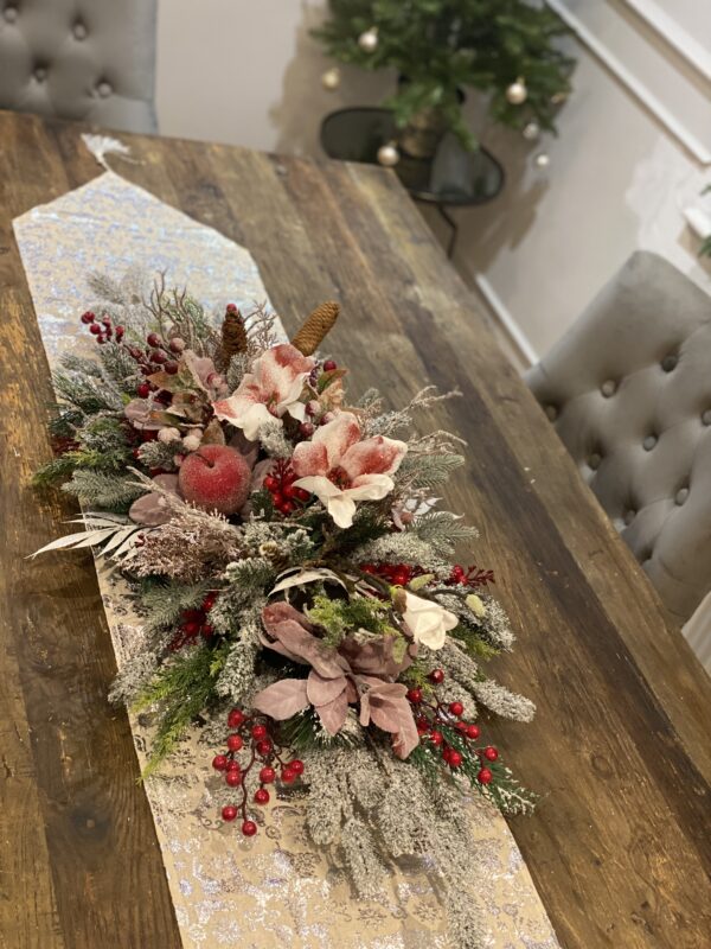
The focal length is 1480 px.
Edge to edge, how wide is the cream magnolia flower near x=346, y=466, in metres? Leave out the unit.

0.11

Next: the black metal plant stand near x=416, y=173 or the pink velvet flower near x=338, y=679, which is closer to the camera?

pink velvet flower

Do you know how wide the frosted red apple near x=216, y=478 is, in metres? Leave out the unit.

0.07

